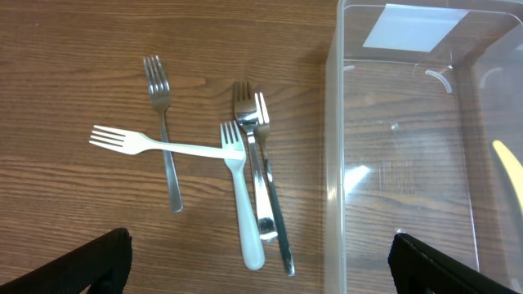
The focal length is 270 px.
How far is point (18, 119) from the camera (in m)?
0.316
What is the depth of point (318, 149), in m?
0.308
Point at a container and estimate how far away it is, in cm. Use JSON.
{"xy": [423, 76], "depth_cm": 33.0}
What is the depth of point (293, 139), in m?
0.311
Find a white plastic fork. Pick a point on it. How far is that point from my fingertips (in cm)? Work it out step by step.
Where the fingertips would meet: at (259, 241), depth ≈ 9.5 cm
White plastic fork: at (253, 254), depth ≈ 27.6 cm
Forward = object depth - fingertip depth = 27.6 - 9.5 = 18.1 cm
Right of the fingertips ≈ -0.8 cm
Down from the fingertips ≈ 7.7 cm
Distance = sqrt(forward^2 + right^2 + down^2) = sqrt(18.1^2 + (-0.8)^2 + 7.7^2) = 19.7 cm
